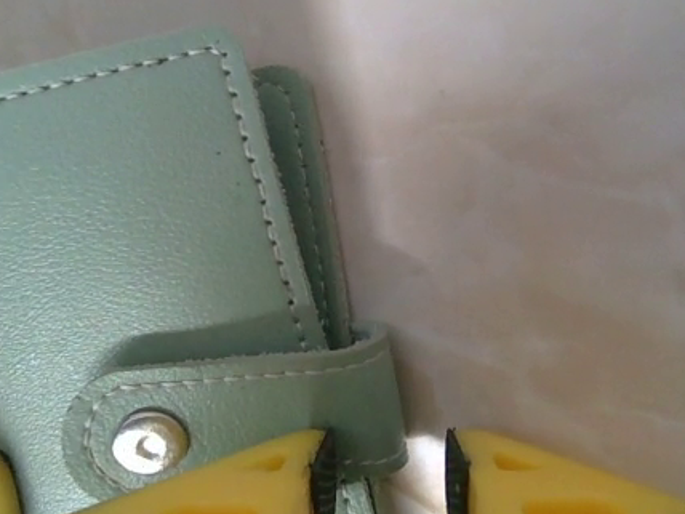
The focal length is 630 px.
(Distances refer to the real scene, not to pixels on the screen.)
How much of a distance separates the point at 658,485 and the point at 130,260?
78 millimetres

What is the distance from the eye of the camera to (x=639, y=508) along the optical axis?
6.6 cm

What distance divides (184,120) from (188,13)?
29 mm

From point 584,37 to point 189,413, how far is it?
72mm

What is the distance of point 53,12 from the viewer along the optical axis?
120 mm

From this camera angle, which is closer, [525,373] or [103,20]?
[525,373]

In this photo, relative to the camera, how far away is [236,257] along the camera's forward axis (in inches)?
3.52

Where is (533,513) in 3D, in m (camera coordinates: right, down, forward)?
(0.021, 0.028, 0.069)

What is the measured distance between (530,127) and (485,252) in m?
0.02

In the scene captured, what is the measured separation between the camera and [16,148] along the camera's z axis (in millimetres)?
87

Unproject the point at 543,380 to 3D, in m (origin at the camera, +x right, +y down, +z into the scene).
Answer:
(0.028, 0.017, 0.087)

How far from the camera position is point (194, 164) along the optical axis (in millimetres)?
86

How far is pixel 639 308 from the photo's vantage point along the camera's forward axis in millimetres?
77

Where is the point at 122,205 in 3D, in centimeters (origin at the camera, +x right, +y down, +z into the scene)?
(-3.0, -0.7, 8.8)

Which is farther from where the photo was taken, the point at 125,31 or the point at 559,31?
the point at 125,31

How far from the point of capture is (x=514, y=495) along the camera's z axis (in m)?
0.07

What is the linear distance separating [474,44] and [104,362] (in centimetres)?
6.9

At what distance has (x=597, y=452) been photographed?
0.09 meters

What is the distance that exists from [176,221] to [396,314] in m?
0.04

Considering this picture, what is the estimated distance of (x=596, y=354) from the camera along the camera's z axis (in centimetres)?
8.2
